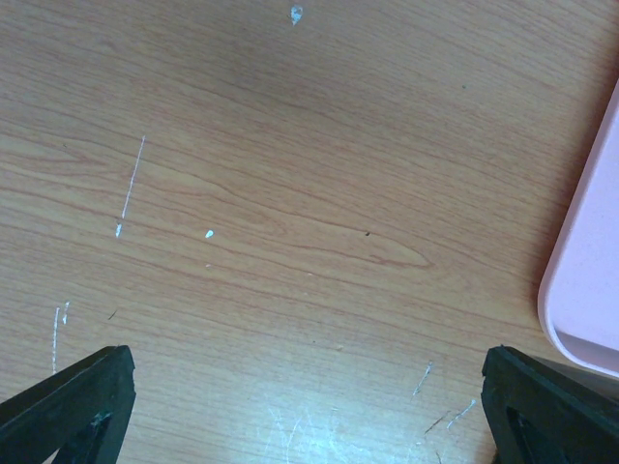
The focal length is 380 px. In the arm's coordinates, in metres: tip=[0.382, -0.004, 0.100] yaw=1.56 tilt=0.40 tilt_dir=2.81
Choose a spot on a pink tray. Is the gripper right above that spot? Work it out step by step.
Pink tray: at (578, 290)
Going straight down, the gripper lands at: (285, 295)
Error right in the picture ≈ 0.153 m
Error up in the picture ≈ -0.001 m
Picture right, in the arm's axes = (cos(yaw), sin(yaw)) = (cos(1.56), sin(1.56)) = (0.011, 1.000)
Picture up, in the arm's axes = (-sin(yaw), cos(yaw)) = (-1.000, 0.011)
Move = error right · picture right + error up · picture up = 0.153 · (0.011, 1.000) + (-0.001) · (-1.000, 0.011) = (0.003, 0.153) m
New position = tip + move = (0.382, -0.004) + (0.003, 0.153) = (0.385, 0.149) m
Length of the move = √(0.003² + 0.153²) = 0.153 m
Lined up (within 0.02 m)? 0.153 ≥ 0.02, so no
